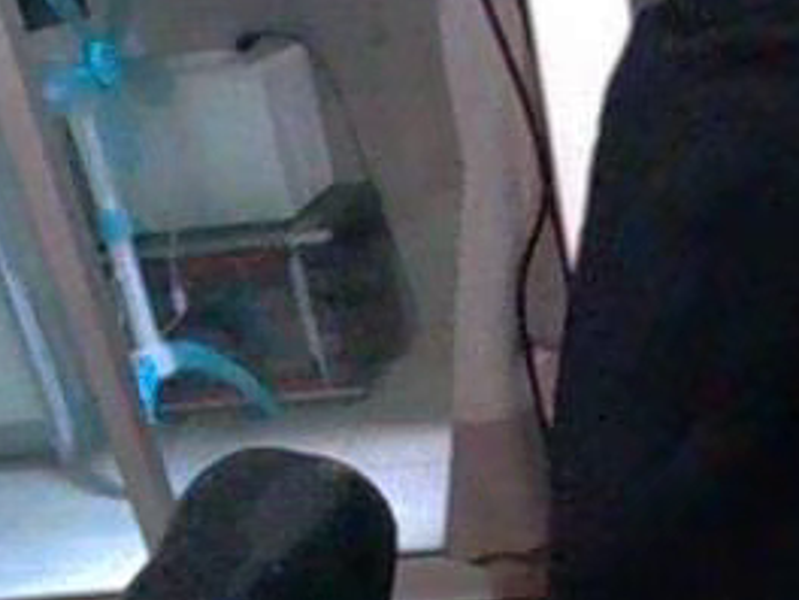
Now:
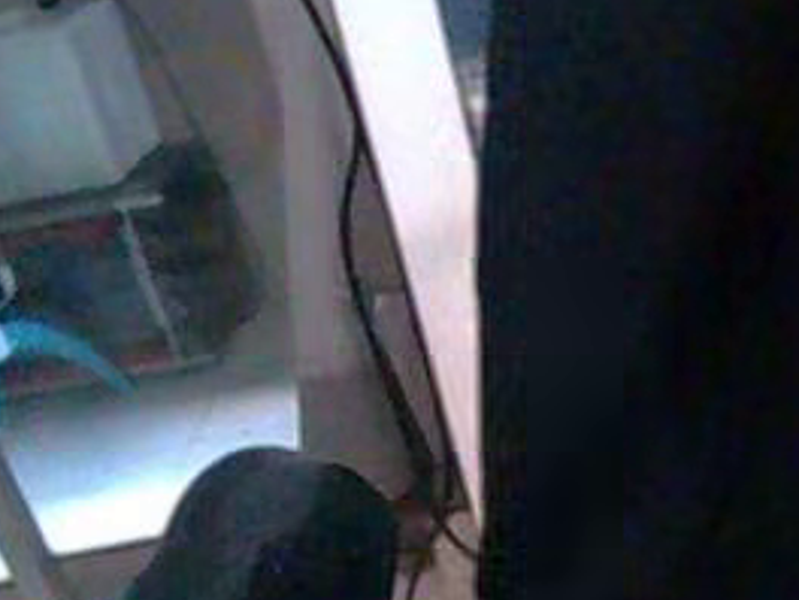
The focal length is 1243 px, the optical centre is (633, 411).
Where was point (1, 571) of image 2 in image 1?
hidden
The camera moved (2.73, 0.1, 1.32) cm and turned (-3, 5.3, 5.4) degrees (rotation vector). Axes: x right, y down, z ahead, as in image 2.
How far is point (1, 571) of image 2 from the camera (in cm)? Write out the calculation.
Match in image 1: hidden, so can't triangulate
Estimated depth ≈ 125.2 cm
